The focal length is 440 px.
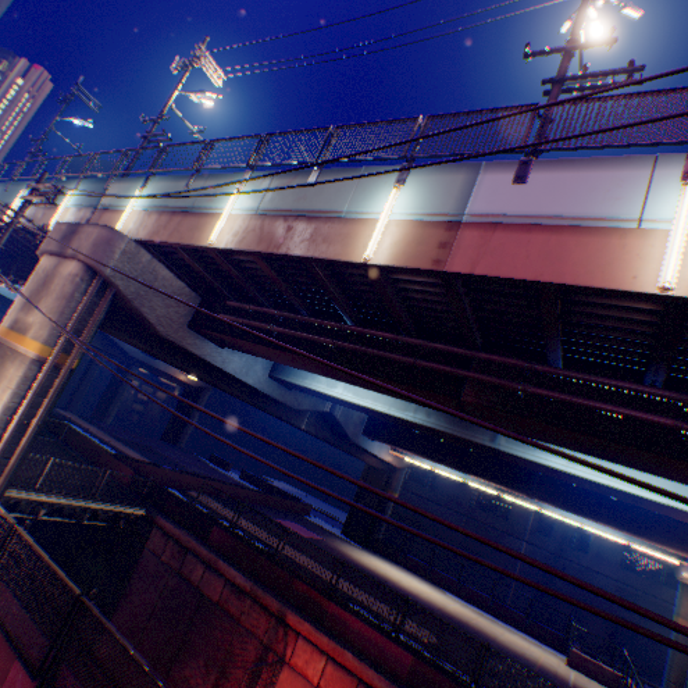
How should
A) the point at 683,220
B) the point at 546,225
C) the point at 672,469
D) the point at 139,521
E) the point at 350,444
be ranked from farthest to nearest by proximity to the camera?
the point at 350,444 → the point at 139,521 → the point at 672,469 → the point at 546,225 → the point at 683,220

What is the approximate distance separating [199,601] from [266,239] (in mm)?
14529

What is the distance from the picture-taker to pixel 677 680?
26.9 m

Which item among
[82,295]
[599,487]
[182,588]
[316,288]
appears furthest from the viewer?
[182,588]

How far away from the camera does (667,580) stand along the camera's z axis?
3770 cm

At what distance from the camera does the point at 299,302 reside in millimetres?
13207

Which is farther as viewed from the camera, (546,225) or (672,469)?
(672,469)

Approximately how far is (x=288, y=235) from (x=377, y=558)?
98.8ft

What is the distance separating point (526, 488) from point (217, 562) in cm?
1643

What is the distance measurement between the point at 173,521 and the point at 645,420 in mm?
17940

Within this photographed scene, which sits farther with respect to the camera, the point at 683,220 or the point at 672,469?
the point at 672,469

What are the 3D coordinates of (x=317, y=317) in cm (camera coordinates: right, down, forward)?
(-87, -84, 1391)

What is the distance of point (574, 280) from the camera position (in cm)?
741

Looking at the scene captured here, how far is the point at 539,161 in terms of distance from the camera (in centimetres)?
856

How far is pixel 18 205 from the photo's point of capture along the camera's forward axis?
2021 centimetres

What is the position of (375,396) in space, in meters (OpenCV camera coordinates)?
(1.22, 2.10, 18.05)

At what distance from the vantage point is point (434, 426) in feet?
54.3

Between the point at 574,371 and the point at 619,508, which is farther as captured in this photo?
the point at 619,508

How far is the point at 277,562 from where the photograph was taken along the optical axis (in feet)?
55.2

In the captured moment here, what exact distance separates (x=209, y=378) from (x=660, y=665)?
43.4 meters

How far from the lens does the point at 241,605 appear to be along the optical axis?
16.3m

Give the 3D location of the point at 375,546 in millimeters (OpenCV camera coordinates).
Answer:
(2486, 16552, 36911)

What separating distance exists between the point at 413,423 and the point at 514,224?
10397mm
